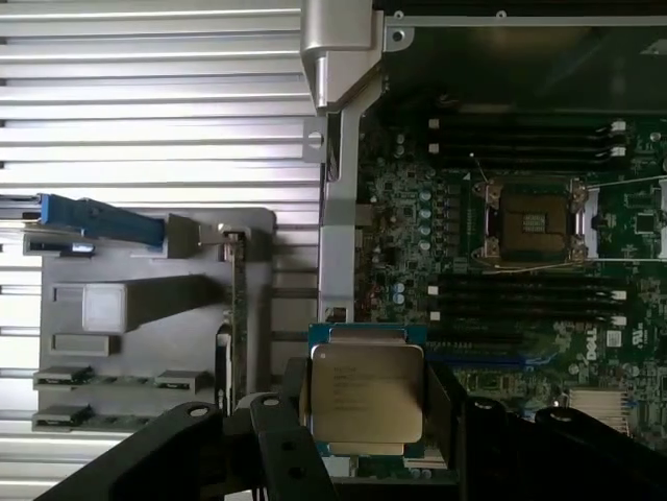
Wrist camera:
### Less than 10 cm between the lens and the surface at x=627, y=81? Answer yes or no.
No.

